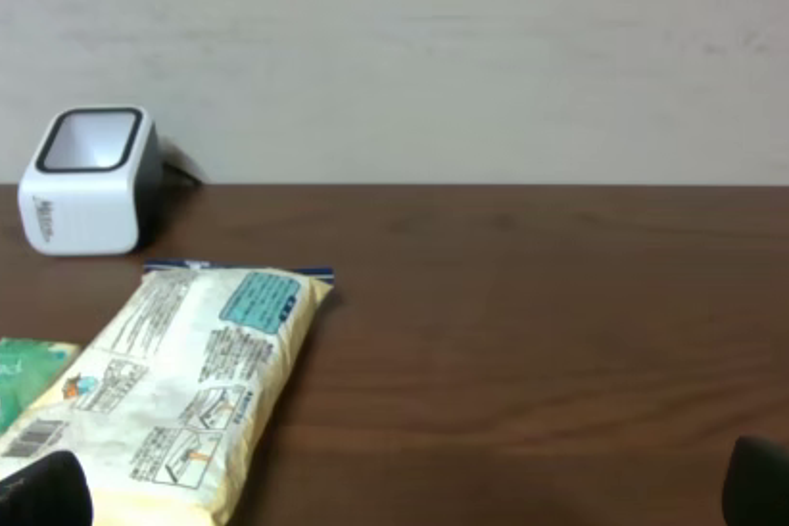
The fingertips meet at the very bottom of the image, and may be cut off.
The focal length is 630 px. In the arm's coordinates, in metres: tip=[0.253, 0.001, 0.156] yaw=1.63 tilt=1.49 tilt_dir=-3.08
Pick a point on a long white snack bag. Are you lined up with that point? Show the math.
Long white snack bag: at (156, 407)
Where the gripper would land if lowered straight down: below the image
Gap right in the image ≈ -0.115 m
Gap up in the image ≈ 0.158 m
Image right, in the arm's axes = (cos(yaw), sin(yaw)) = (cos(1.63), sin(1.63)) = (-0.059, 0.998)
Image up, in the arm's axes = (-sin(yaw), cos(yaw)) = (-0.998, -0.059)
Move = gap right × image right + gap up × image up = -0.115 × (-0.059, 0.998) + 0.158 × (-0.998, -0.059) = (-0.151, -0.124) m
Target = tip + move = (0.253, 0.001) + (-0.151, -0.124) = (0.102, -0.123) m
Length of the move = √((-0.151)² + (-0.124)²) = 0.195 m
Lined up (within 0.02 m)? 0.195 ≥ 0.02, so no
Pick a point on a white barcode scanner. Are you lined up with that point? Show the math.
White barcode scanner: at (91, 181)
Where the gripper would land if lowered straight down: below the image
Gap right in the image ≈ -0.232 m
Gap up in the image ≈ 0.373 m
Image right, in the arm's axes = (cos(yaw), sin(yaw)) = (cos(1.63), sin(1.63)) = (-0.059, 0.998)
Image up, in the arm's axes = (-sin(yaw), cos(yaw)) = (-0.998, -0.059)
Move = gap right × image right + gap up × image up = -0.232 × (-0.059, 0.998) + 0.373 × (-0.998, -0.059) = (-0.359, -0.254) m
Target = tip + move = (0.253, 0.001) + (-0.359, -0.254) = (-0.106, -0.253) m
Length of the move = √((-0.359)² + (-0.254)²) = 0.440 m
Lined up (within 0.02 m)? 0.440 ≥ 0.02, so no
